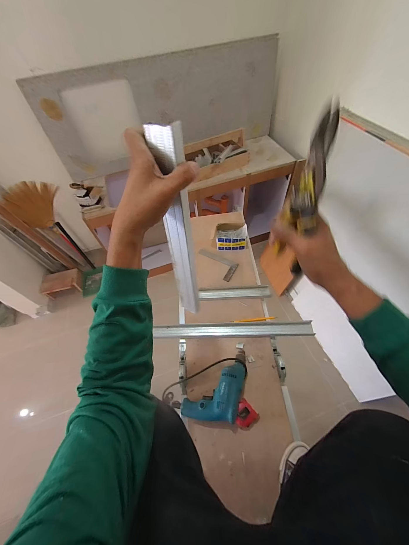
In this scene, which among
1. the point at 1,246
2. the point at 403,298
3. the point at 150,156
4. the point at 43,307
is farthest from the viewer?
the point at 43,307

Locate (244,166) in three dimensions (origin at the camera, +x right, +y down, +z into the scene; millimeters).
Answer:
(289, -764, 1563)

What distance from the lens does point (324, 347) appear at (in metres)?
1.59

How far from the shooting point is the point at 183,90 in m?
1.44

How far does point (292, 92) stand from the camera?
5.149ft

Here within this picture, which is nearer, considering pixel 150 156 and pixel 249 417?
pixel 150 156

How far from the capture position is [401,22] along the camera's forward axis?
1098 mm

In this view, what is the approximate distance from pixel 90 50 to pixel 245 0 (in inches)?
38.17

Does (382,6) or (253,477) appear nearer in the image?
(253,477)

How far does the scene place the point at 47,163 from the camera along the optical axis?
1.63 meters

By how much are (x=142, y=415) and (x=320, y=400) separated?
1583mm

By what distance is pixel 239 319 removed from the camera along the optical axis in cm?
81.8

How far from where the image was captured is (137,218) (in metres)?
0.29

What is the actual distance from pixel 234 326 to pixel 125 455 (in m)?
0.59

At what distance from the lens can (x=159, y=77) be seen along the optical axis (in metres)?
1.34

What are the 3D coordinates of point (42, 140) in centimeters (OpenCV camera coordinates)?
(-114.3, -92.8, 152.5)

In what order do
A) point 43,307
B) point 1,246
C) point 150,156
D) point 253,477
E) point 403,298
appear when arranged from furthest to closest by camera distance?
point 43,307 > point 1,246 > point 403,298 > point 253,477 > point 150,156

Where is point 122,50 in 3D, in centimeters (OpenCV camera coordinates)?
(-52.3, -141.6, 137.8)

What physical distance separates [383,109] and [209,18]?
4.001 ft

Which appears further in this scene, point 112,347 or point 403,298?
point 403,298

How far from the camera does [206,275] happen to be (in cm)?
90.8

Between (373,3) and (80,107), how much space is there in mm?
1691

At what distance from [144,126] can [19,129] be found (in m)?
1.81
